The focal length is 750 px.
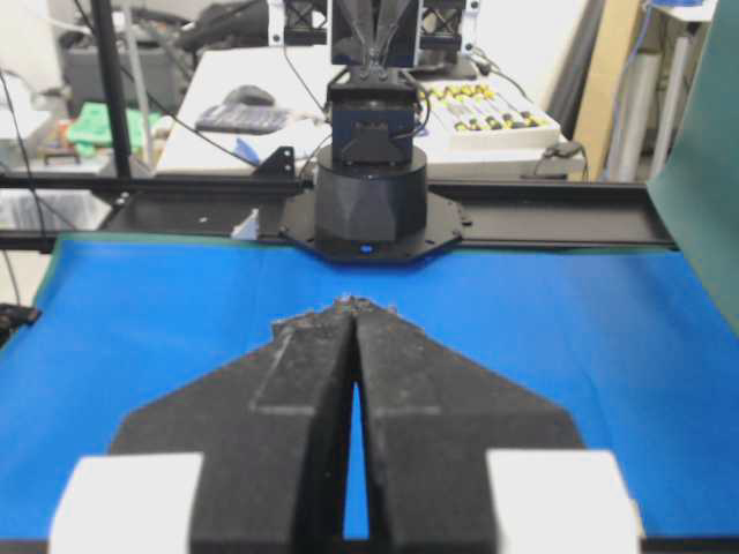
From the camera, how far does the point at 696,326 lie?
69.7 cm

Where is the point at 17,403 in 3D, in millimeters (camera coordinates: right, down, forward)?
(-268, 90, 580)

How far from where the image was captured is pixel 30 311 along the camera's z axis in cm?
67.8

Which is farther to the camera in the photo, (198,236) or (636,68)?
(636,68)

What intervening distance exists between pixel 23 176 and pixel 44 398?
46.0cm

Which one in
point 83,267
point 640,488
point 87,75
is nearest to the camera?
point 640,488

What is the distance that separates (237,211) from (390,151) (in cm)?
22.2

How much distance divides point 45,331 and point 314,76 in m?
0.883

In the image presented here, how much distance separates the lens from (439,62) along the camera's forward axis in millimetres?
1469

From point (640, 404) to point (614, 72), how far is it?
2.319 m

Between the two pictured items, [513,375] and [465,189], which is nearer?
[513,375]

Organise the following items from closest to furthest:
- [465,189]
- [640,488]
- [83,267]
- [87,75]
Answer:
[640,488], [83,267], [465,189], [87,75]

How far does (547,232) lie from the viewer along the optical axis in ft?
2.811

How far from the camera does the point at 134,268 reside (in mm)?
762

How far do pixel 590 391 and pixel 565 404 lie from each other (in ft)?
0.095

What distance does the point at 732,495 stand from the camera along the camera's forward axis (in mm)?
514

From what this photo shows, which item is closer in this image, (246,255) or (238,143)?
(246,255)

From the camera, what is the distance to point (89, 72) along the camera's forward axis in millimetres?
2504

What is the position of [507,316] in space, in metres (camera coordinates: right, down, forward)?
(0.134, 0.027, 0.702)

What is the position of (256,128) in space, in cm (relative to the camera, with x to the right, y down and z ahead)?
(-17.0, -25.1, 118.5)

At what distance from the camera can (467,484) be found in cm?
6.9

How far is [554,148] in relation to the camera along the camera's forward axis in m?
1.219

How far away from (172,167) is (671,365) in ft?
2.323
